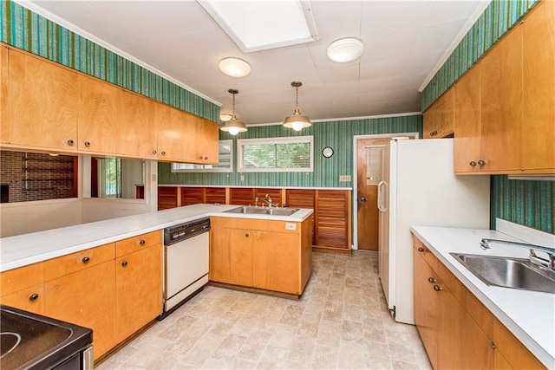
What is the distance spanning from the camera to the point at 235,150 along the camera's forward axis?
17.3 feet

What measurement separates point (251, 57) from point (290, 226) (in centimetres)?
176

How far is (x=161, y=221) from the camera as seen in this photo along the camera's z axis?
7.63 feet

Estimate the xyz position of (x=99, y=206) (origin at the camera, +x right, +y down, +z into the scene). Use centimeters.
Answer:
(-325, 40, 423)

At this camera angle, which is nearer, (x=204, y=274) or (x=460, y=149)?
(x=460, y=149)

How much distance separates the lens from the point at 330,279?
124 inches

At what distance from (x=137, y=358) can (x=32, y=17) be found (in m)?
2.53

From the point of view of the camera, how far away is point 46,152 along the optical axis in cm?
172

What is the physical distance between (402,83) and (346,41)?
133cm

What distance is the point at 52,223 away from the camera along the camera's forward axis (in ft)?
13.2

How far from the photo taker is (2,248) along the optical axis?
1412 millimetres

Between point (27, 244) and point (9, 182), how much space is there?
5362 mm

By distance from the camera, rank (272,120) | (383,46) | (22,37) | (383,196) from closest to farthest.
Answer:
(22,37), (383,46), (383,196), (272,120)

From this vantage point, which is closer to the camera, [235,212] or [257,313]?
[257,313]

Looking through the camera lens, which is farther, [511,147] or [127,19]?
[127,19]

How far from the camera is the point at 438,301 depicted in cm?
150

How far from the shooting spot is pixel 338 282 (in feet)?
10.1

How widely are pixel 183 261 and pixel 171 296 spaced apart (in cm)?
34

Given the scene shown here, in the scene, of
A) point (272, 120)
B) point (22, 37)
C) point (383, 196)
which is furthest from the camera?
point (272, 120)

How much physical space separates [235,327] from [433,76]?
332cm

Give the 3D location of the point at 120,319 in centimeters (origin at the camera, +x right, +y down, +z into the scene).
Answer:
(-121, 104, 179)

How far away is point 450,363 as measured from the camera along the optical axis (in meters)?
1.29

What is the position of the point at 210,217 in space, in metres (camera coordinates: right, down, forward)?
(-0.83, 0.41, 2.86)
